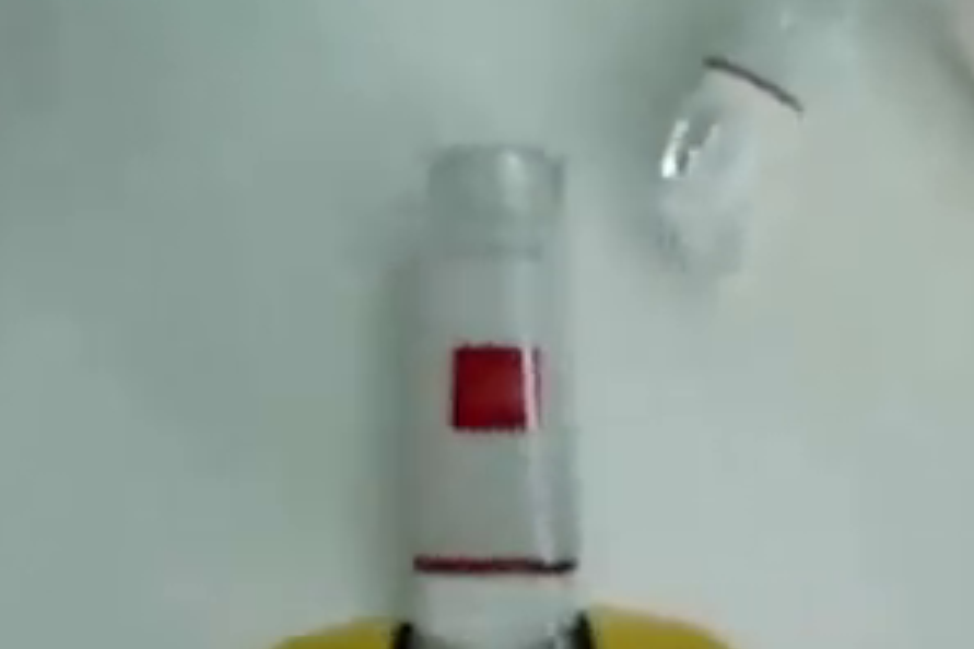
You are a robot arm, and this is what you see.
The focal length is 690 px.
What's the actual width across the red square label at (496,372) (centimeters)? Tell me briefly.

It's about 1.4 cm across.

